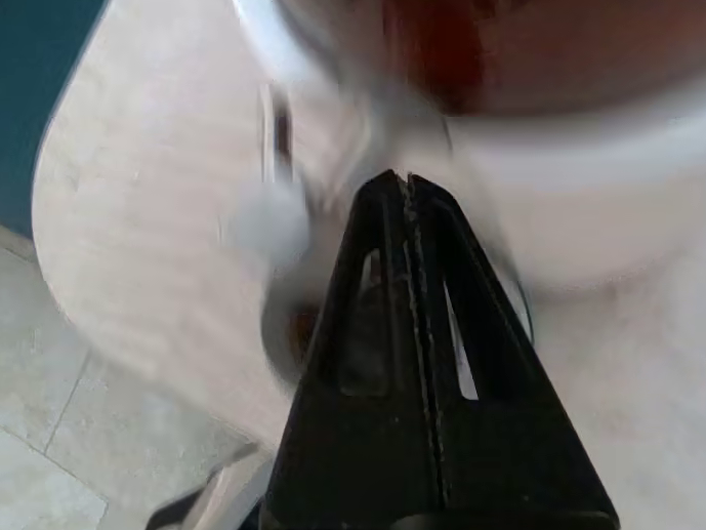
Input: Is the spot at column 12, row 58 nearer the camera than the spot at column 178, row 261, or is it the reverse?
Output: spot at column 178, row 261
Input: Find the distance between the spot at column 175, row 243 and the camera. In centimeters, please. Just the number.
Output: 49.4
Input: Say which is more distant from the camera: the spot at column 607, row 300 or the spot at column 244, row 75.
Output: spot at column 244, row 75
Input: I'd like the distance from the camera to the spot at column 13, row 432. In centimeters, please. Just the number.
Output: 146.4
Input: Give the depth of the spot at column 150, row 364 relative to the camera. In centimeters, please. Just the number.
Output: 48.3
